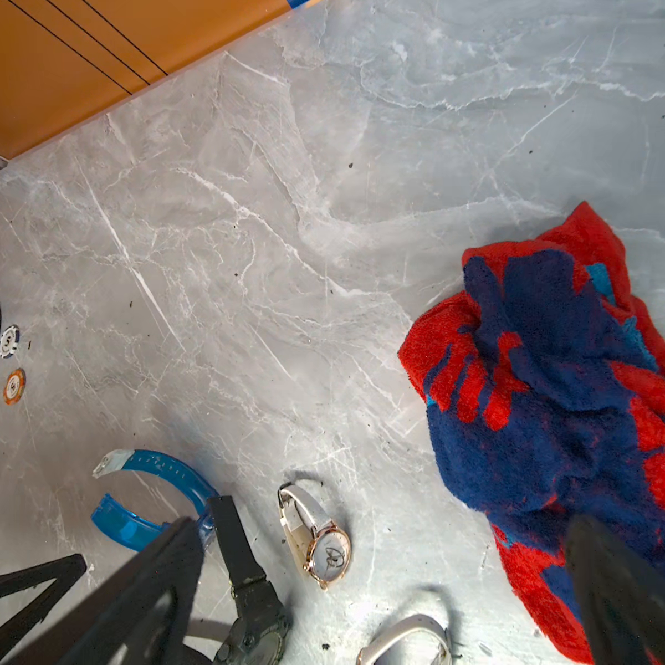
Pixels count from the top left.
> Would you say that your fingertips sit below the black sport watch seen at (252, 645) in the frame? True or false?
false
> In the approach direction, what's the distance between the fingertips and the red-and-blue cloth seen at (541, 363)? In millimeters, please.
~100 millimeters
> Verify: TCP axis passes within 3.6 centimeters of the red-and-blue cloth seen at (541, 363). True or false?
false
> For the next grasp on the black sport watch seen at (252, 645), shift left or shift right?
left
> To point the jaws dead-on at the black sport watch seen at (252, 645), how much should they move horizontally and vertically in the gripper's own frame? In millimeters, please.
left 83 millimeters / down 177 millimeters
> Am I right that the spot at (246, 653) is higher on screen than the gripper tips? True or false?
false
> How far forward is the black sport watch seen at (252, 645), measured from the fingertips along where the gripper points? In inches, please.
~2.3 inches
